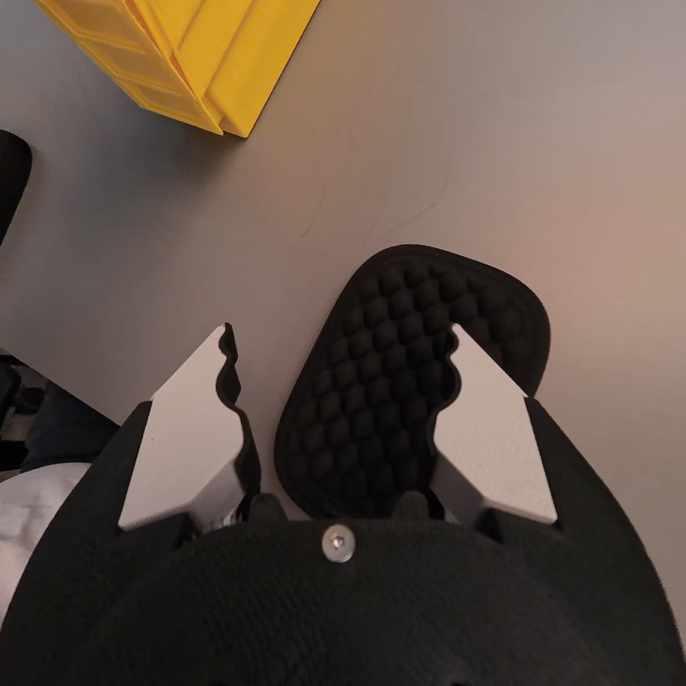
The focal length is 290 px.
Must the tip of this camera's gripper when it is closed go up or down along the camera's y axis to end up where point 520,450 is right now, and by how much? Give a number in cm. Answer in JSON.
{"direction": "down", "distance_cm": 4.0}

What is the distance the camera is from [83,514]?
0.058 metres

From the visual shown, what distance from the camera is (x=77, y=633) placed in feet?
0.143

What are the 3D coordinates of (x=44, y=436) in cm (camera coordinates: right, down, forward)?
(-43.1, 13.5, 41.6)

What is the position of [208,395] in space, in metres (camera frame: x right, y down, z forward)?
(-0.040, 0.016, 0.087)

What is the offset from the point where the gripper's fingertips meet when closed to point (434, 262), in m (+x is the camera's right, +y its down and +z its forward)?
(0.057, -0.036, 0.023)

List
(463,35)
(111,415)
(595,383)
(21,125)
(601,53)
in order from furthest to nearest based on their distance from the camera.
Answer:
(21,125) → (111,415) → (463,35) → (601,53) → (595,383)

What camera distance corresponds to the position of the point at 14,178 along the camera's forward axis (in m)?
0.304

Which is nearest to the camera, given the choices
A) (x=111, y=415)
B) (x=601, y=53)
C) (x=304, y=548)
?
(x=304, y=548)

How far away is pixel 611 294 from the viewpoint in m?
0.164

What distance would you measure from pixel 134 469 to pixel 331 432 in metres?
0.118

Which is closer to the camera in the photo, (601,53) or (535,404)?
(535,404)

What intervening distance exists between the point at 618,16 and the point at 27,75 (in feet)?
1.883

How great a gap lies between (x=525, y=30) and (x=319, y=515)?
347mm

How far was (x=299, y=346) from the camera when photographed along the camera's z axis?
0.681 feet

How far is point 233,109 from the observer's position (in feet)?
0.718

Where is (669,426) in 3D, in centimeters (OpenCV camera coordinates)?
(17.0, 4.3, 14.9)

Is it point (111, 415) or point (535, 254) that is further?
point (111, 415)

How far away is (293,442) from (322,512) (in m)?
0.044

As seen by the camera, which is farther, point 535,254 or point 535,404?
point 535,254

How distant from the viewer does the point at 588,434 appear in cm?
15.8

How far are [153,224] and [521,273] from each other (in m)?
0.298

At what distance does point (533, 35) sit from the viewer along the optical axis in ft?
0.638

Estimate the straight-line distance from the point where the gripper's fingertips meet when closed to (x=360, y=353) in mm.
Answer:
33

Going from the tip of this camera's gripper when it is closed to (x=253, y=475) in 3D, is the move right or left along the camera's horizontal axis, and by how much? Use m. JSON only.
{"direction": "left", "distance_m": 0.023}

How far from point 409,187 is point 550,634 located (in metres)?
0.222

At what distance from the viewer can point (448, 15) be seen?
21.2 centimetres
